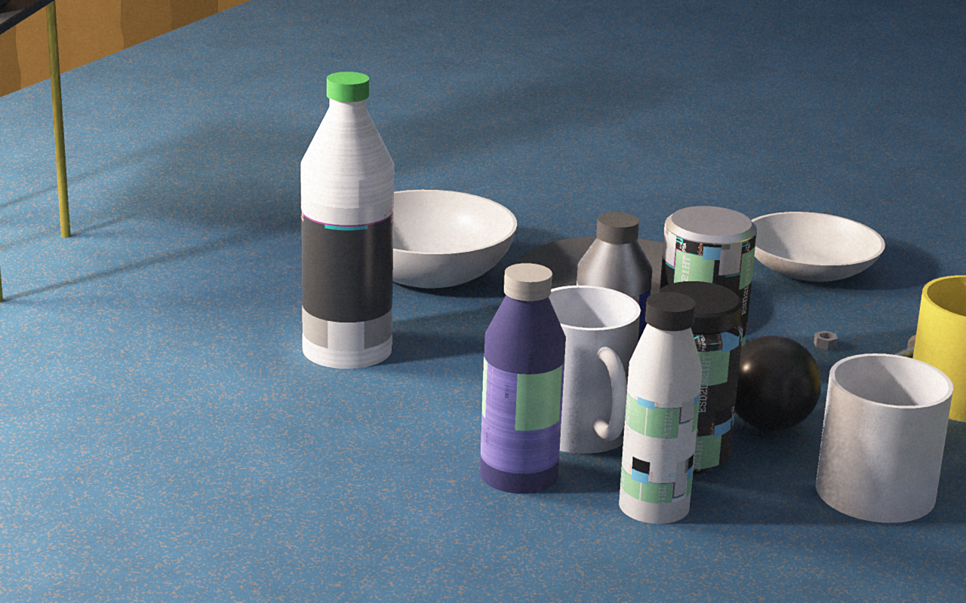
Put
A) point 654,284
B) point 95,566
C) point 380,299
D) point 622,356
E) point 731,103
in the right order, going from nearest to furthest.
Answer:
point 95,566 → point 622,356 → point 380,299 → point 654,284 → point 731,103

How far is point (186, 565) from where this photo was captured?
3.574 ft

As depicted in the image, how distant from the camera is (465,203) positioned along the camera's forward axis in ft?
5.072

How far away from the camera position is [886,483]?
1.150m

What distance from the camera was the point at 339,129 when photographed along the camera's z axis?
1.280m

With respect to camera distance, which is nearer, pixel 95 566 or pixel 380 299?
pixel 95 566

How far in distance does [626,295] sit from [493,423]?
0.590ft

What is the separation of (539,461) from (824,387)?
0.898 feet

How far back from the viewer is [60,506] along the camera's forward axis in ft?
3.765

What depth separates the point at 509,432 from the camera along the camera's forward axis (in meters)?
1.163

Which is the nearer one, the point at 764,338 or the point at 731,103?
the point at 764,338

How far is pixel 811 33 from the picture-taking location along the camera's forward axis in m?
2.223

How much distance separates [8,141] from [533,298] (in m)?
0.820

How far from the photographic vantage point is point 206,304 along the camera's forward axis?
1436 millimetres

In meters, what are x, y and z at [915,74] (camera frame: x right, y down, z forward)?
(0.497, -0.260, 2.076)

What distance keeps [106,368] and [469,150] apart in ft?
1.865

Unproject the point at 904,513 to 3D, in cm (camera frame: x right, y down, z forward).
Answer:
(27.0, 13.6, 116.1)
